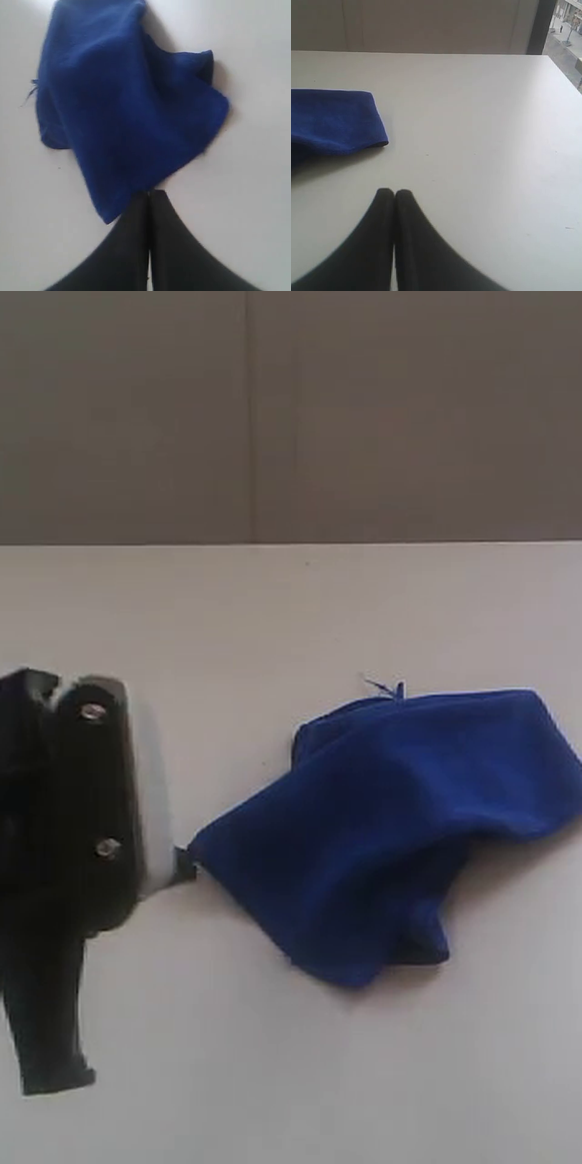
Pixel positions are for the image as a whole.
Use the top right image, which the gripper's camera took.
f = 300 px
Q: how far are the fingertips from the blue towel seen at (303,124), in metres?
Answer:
0.283 metres
